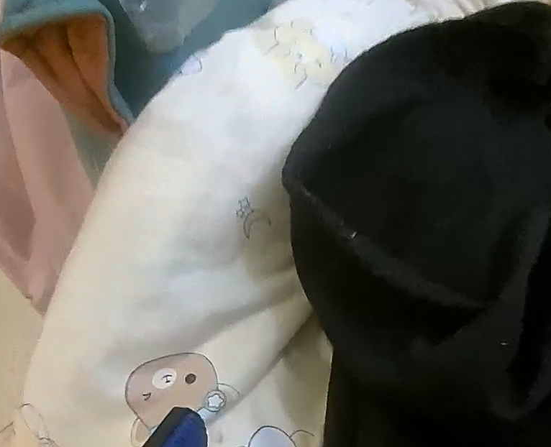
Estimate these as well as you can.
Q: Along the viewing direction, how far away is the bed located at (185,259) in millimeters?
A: 209 mm from the camera.
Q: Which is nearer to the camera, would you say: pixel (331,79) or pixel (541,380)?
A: Should be pixel (541,380).
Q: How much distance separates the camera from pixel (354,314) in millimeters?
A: I'd say 172 mm.
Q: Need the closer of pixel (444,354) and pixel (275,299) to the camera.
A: It's pixel (444,354).
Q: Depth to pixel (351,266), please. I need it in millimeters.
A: I'd say 170 mm.
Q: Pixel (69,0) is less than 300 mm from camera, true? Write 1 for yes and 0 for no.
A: 1
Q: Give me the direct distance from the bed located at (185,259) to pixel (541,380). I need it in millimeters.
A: 164 mm
